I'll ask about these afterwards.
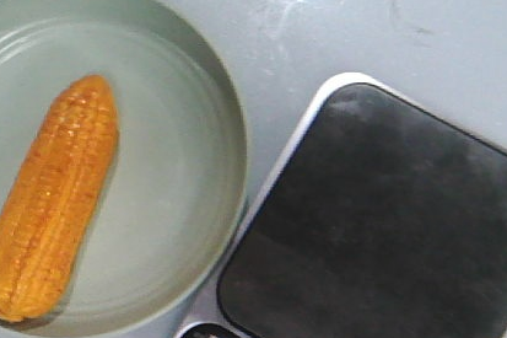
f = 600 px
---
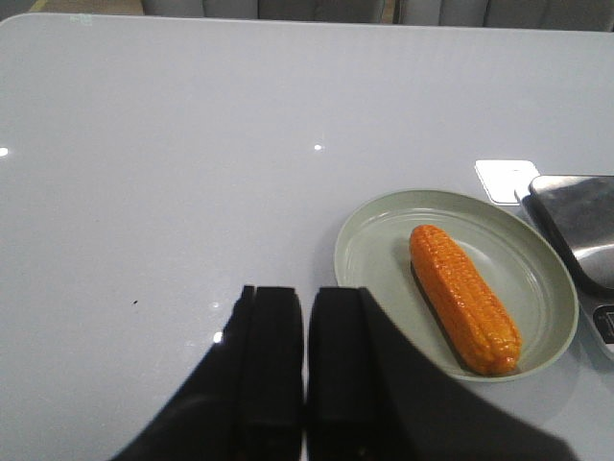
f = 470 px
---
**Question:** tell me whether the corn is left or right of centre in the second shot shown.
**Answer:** Right

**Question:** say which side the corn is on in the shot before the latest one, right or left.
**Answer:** Left

